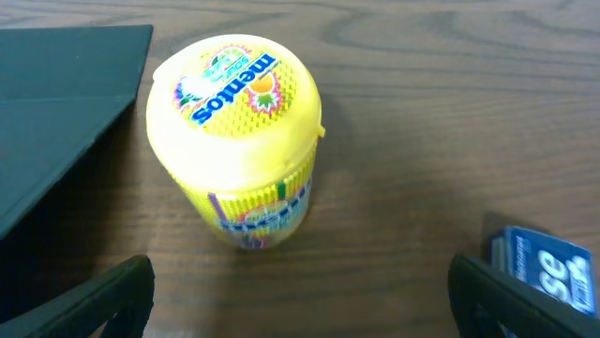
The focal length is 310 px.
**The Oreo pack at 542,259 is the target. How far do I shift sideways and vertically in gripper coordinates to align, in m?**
0.112 m right, then 0.024 m down.

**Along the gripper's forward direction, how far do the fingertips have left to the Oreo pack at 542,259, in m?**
Approximately 0.037 m.

